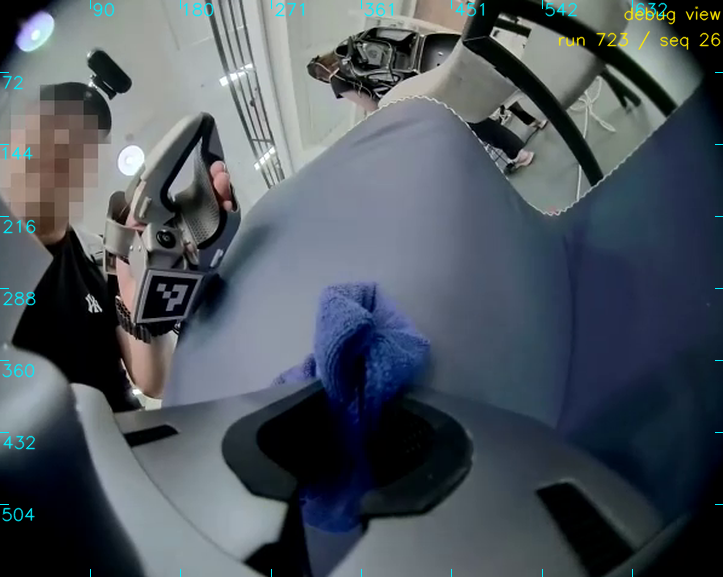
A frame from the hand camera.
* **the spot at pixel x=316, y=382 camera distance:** 8.6 centimeters
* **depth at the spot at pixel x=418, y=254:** 14.2 centimeters
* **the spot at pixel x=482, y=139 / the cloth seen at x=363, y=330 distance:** 135.0 centimeters
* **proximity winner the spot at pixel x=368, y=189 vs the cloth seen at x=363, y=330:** The cloth seen at x=363, y=330
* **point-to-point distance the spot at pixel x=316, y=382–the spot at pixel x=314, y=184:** 20.7 centimeters
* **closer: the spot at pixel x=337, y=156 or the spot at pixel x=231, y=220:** The spot at pixel x=231, y=220
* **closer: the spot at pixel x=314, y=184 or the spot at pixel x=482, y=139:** The spot at pixel x=314, y=184
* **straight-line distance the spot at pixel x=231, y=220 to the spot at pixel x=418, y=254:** 16.6 centimeters
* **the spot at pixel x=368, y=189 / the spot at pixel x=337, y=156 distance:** 7.6 centimeters
